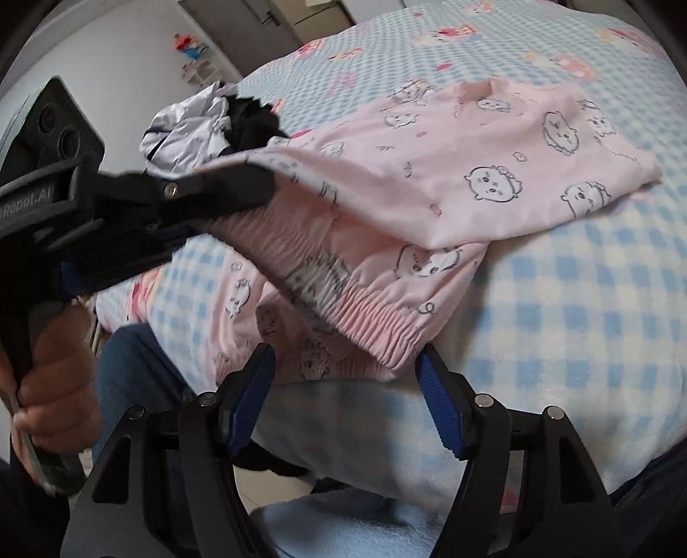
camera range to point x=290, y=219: 4.4 inches
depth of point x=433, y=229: 5.4 inches
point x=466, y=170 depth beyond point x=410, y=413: 1.5 inches
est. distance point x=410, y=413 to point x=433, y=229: 3.9 inches
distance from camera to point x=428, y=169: 6.9 inches
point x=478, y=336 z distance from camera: 4.7 inches
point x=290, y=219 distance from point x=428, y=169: 4.7 inches
